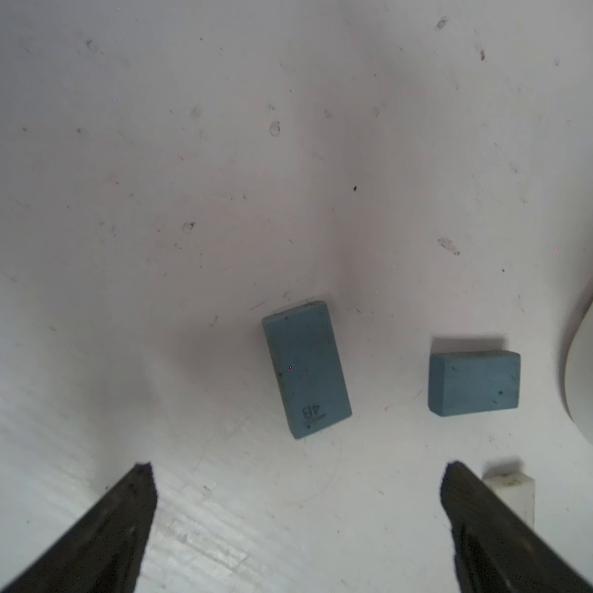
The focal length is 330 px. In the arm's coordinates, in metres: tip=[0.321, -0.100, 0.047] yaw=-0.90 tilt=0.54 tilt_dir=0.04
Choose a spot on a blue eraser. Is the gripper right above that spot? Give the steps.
Blue eraser: at (301, 338)
Where the gripper would land: (262, 424)
Offset right in the image ≈ 0.013 m
Offset up in the image ≈ 0.032 m
Image right, in the arm's axes = (cos(yaw), sin(yaw)) = (cos(-0.90), sin(-0.90)) = (0.622, -0.783)
Image up, in the arm's axes = (-sin(yaw), cos(yaw)) = (0.783, 0.622)
Move = offset right × image right + offset up × image up = 0.013 × (0.622, -0.783) + 0.032 × (0.783, 0.622) = (0.033, 0.010) m
New position = tip + move = (0.321, -0.100) + (0.033, 0.010) = (0.354, -0.090) m
Distance to move = √(0.033² + 0.010²) = 0.034 m
Lined up (within 0.02 m)? 0.034 ≥ 0.02, so no
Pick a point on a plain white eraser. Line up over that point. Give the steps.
Plain white eraser: at (515, 487)
Where the gripper would land: (262, 424)
Offset right in the image ≈ 0.122 m
Offset up in the image ≈ -0.042 m
Image right, in the arm's axes = (cos(yaw), sin(yaw)) = (cos(-0.90), sin(-0.90)) = (0.622, -0.783)
Image up, in the arm's axes = (-sin(yaw), cos(yaw)) = (0.783, 0.622)
Move = offset right × image right + offset up × image up = 0.122 × (0.622, -0.783) + (-0.042) × (0.783, 0.622) = (0.043, -0.122) m
New position = tip + move = (0.321, -0.100) + (0.043, -0.122) = (0.364, -0.222) m
Distance to move = √(0.043² + (-0.122)²) = 0.129 m
Lined up already (within 0.02 m)? 0.129 ≥ 0.02, so no
